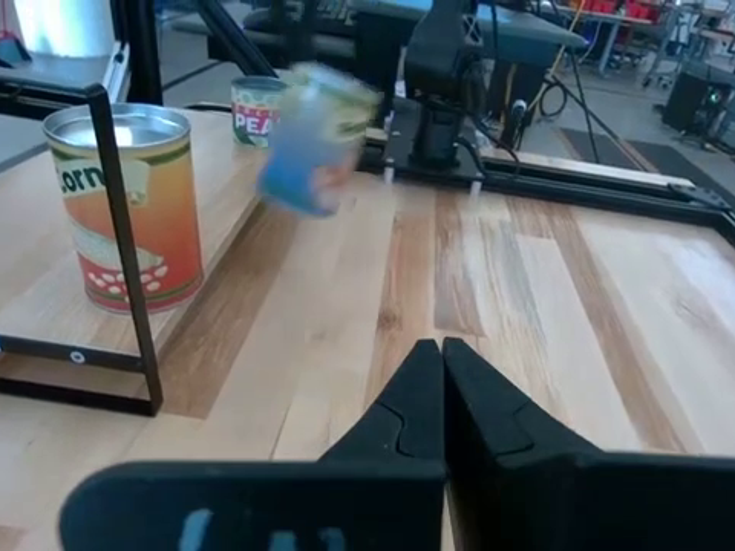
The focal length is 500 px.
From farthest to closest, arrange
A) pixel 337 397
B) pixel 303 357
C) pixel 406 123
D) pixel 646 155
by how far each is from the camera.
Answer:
1. pixel 646 155
2. pixel 406 123
3. pixel 303 357
4. pixel 337 397

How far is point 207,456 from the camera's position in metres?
0.265

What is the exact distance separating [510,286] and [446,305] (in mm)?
74

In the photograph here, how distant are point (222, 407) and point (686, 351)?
0.356 m

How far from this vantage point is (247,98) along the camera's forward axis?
493mm

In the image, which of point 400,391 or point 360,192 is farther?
point 360,192

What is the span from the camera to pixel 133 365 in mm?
262

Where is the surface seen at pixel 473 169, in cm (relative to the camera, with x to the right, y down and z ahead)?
(13.1, -13.0, 60.7)

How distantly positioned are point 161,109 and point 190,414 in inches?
6.82

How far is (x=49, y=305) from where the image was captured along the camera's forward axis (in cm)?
28.2

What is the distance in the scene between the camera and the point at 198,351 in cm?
33.0

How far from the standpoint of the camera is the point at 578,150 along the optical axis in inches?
130.83

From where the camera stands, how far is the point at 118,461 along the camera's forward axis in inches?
10.13

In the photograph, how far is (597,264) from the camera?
1.624ft

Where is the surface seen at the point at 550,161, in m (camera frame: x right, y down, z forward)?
(0.264, -0.164, 0.707)

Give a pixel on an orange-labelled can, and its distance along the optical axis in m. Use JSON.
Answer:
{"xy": [167, 211], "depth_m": 0.263}

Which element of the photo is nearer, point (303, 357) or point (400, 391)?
point (400, 391)

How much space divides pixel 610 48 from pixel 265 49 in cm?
453.8
